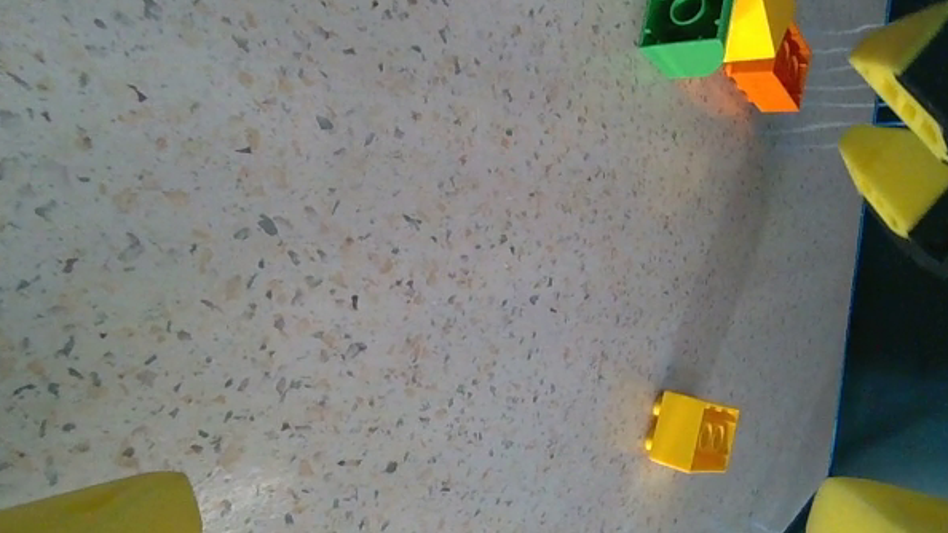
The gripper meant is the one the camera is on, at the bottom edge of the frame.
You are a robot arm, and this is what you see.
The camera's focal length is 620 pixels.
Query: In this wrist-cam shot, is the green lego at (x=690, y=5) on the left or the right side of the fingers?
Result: Right.
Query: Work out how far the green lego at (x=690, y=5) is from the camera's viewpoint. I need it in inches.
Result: 9.1 inches.
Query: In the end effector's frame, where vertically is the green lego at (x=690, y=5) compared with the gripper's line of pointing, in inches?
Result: Up: 2.3 inches.
